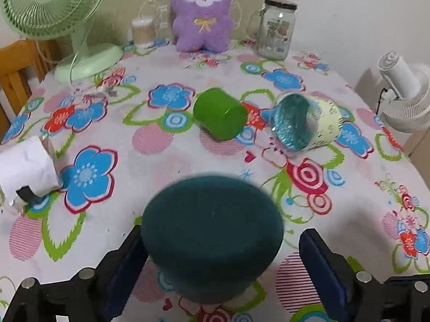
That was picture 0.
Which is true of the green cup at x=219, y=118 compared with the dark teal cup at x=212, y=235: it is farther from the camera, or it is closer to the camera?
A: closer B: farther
B
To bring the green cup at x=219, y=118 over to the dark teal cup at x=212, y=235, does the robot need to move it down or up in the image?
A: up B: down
B
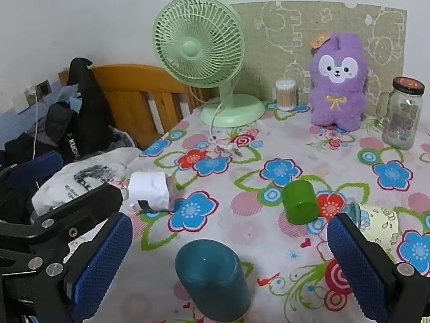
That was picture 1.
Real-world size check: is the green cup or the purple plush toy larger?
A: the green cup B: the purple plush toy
B
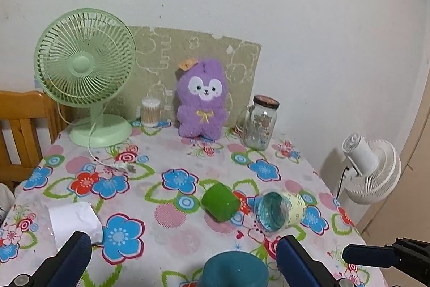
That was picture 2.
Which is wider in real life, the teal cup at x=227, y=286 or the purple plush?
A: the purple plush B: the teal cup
A
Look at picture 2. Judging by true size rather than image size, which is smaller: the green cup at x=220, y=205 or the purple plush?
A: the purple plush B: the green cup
B
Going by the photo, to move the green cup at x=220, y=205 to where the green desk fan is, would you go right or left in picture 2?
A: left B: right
A
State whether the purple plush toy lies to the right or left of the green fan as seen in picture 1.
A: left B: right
B
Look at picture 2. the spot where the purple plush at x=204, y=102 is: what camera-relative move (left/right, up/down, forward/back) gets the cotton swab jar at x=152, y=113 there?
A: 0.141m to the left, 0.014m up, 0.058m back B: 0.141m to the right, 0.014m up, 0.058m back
B
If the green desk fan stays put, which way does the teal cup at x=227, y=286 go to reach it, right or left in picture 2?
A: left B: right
A
